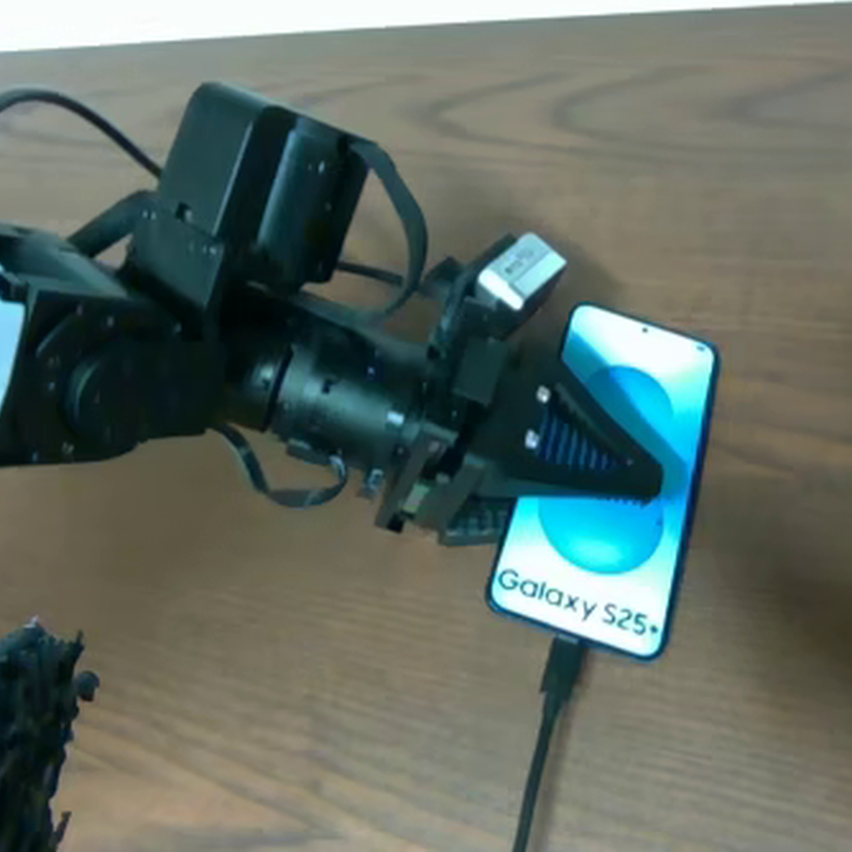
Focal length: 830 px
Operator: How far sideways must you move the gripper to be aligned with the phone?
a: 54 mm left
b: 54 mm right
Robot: b
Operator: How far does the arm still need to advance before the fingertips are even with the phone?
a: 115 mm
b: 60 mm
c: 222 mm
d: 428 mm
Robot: c
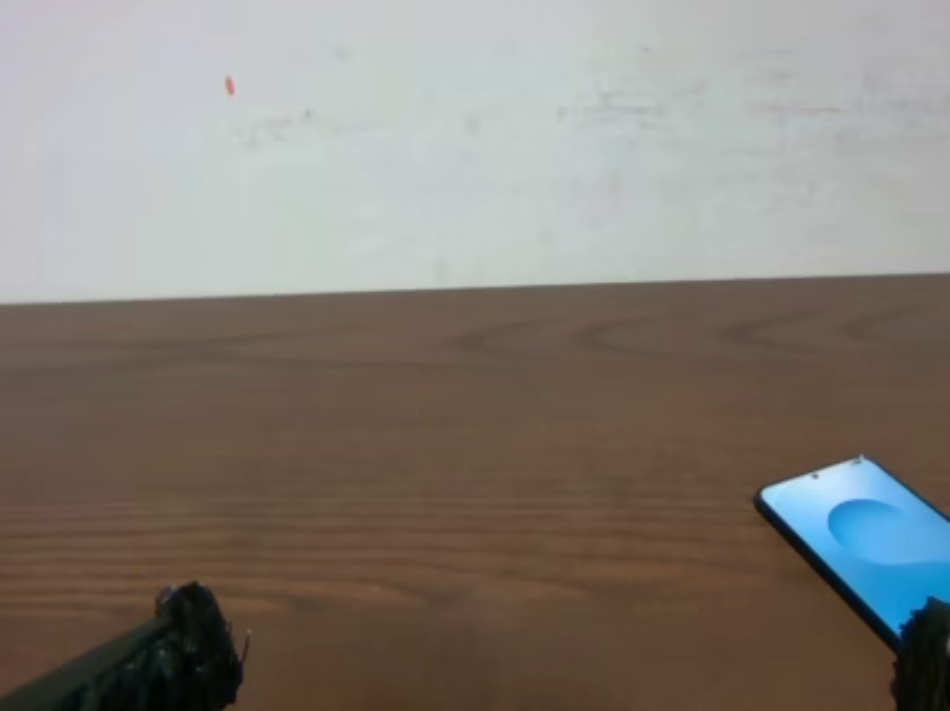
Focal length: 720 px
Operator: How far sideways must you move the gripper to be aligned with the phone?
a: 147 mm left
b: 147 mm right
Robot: b
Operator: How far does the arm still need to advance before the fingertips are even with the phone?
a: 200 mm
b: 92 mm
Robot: a
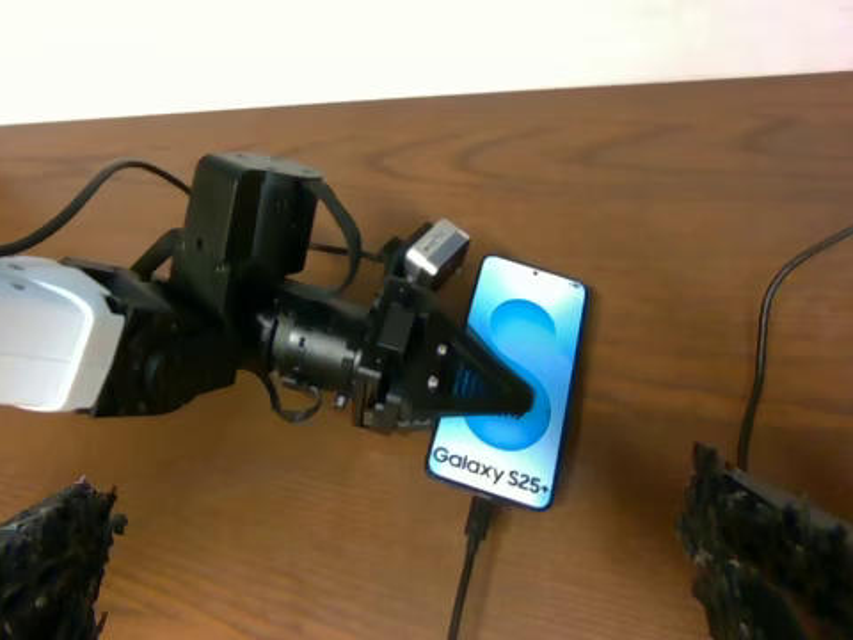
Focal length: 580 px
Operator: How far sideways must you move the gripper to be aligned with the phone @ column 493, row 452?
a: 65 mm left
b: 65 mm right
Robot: b
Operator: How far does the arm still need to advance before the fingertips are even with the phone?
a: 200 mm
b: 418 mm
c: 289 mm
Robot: a
